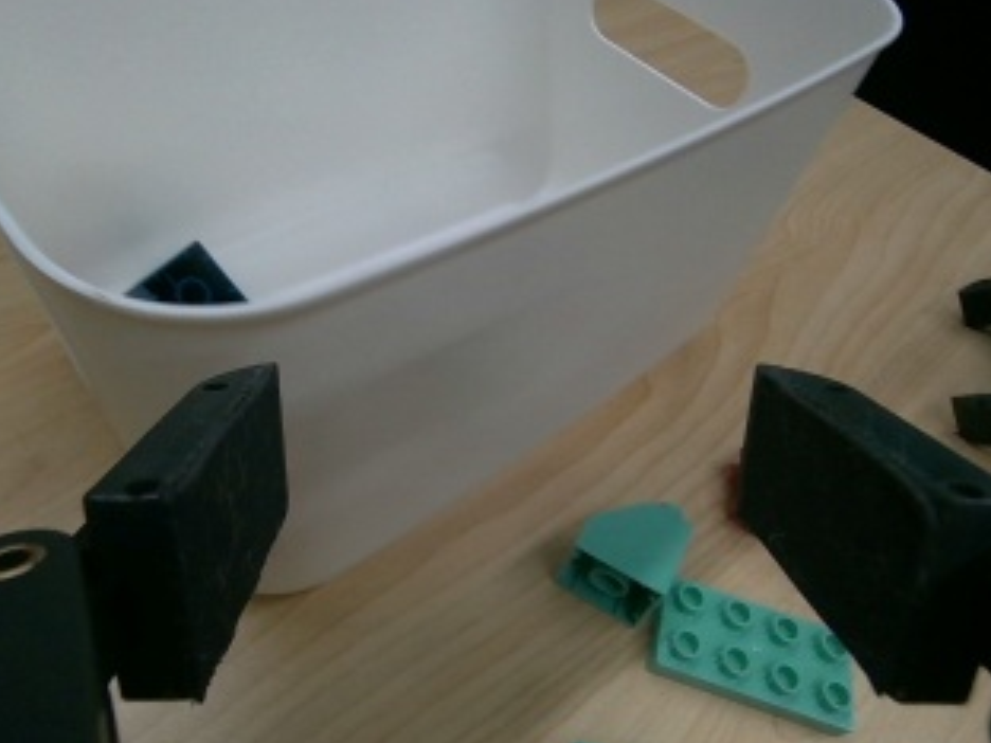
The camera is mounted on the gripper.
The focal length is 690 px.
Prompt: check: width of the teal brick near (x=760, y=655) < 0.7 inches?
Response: no

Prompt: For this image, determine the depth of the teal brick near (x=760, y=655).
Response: about 8.8 inches

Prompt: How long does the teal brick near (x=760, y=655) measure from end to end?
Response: about 2.4 inches

